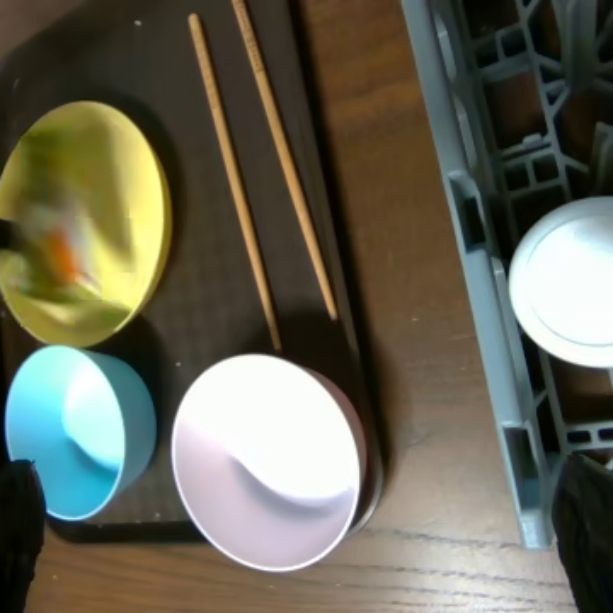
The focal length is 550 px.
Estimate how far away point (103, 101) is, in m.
0.423
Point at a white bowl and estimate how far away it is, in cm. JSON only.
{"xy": [268, 436], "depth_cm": 34.8}
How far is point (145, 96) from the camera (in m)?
0.403
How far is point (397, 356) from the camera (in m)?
0.316
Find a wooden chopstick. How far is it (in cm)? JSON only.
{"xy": [310, 239], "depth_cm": 33.6}
